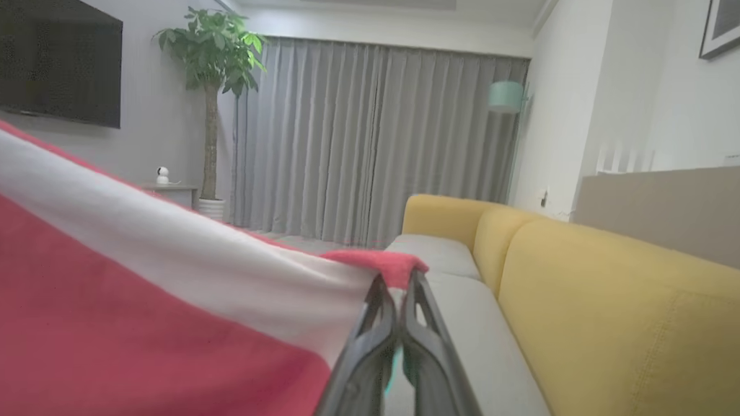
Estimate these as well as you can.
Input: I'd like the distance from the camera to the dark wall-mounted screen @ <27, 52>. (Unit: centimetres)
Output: About 204.0 centimetres.
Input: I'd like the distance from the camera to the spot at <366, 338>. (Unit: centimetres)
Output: About 7.5 centimetres.
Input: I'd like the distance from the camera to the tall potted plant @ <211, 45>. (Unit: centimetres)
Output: About 310.8 centimetres.
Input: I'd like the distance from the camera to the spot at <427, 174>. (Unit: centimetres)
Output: About 378.7 centimetres.
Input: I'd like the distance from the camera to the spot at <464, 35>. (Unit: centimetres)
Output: About 364.1 centimetres.
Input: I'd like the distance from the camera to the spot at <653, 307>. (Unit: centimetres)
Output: About 49.6 centimetres.
